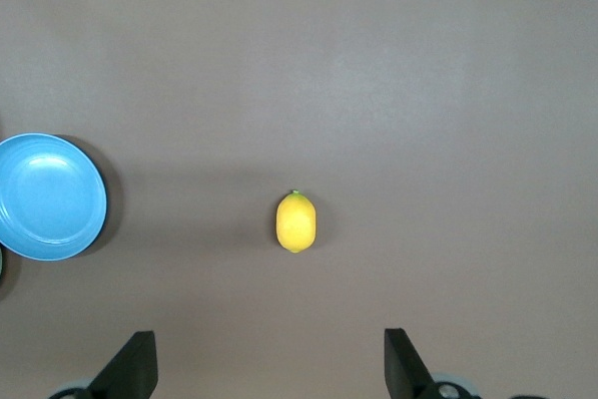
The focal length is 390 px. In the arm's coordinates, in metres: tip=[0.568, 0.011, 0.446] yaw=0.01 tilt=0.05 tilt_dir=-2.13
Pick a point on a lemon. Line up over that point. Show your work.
Lemon: pixel (295, 212)
Spot straight below the gripper: (294, 187)
Offset right in the picture ≈ 0.003 m
Offset up in the picture ≈ -0.029 m
Picture right, in the arm's axes = (cos(yaw), sin(yaw)) = (cos(0.01), sin(0.01)) = (1.000, 0.010)
Picture up, in the arm's axes = (-sin(yaw), cos(yaw)) = (-0.010, 1.000)
Move = offset right · picture right + offset up · picture up = 0.003 · (1.000, 0.010) + (-0.029) · (-0.010, 1.000) = (0.003, -0.029) m
Goal = tip + move = (0.568, 0.011) + (0.003, -0.029) = (0.571, -0.018) m
Length of the move = √(0.003² + (-0.029)²) = 0.029 m
Already lined up (within 0.02 m)? 0.029 ≥ 0.02, so no
